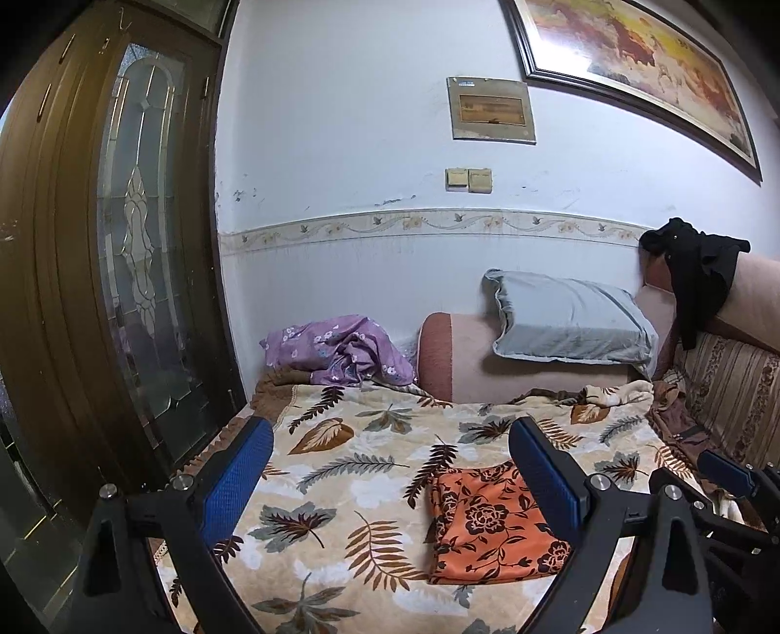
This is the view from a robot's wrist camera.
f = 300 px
width (the purple cloth) ... 209 millimetres
direct distance the leaf-print blanket at x=329, y=551–the satiny orange garment at x=494, y=536 ... 274 millimetres
the leaf-print blanket at x=329, y=551 distance from lens ... 403 millimetres
nearer to lens (the purple cloth / the satiny orange garment) ... the satiny orange garment
